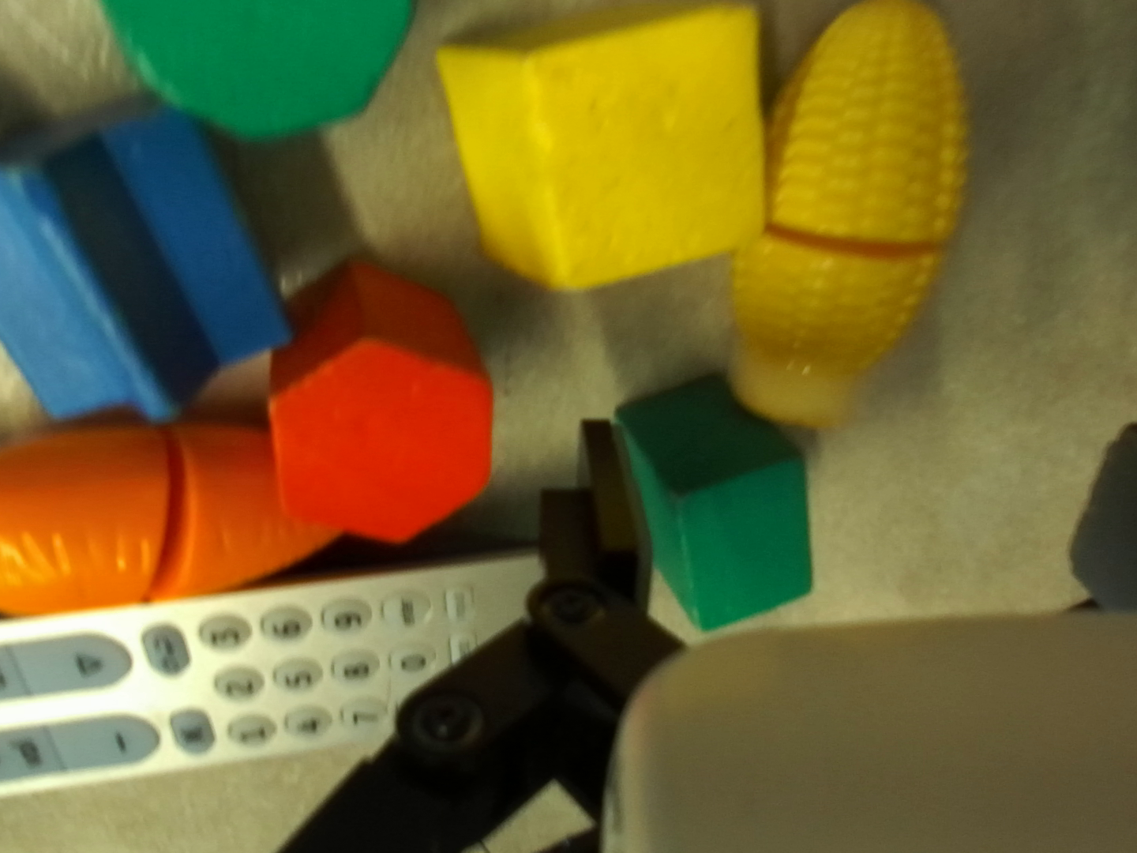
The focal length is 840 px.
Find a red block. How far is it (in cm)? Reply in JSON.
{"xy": [384, 419], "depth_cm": 13.6}
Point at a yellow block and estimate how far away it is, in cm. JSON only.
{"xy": [617, 151], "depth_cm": 13.5}
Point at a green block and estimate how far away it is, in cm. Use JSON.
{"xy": [724, 513], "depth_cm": 16.7}
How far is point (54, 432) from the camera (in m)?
0.165
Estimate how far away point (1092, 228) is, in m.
0.198
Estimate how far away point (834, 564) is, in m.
0.236
